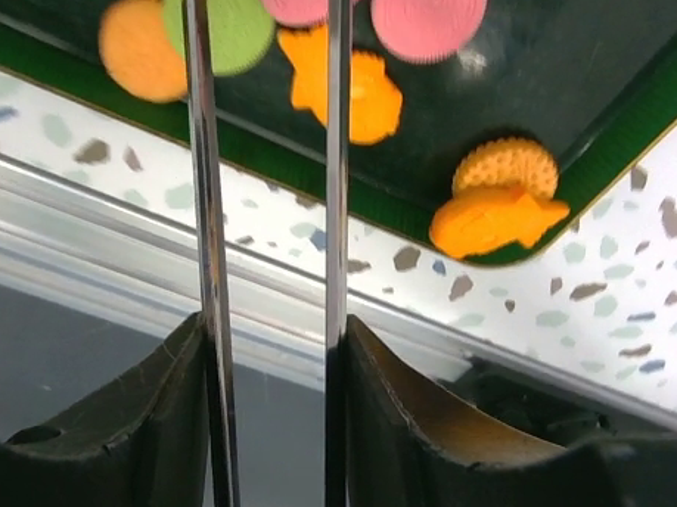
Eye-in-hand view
Operator: Measured horizontally, which is nearer the right border of the photo: the green round or the orange fish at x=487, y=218? Format: JSON
Robot: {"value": "the orange fish"}
Operator: Which side of the frame, left or right, would you cut away to lose the orange fish while keeping the green round? Format: JSON
Robot: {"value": "right"}
Operator: Once the picture is rotated 180 degrees, which would have the larger top-origin y pixel value, the orange fish or the green round? Format: JSON
Robot: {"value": "the green round"}
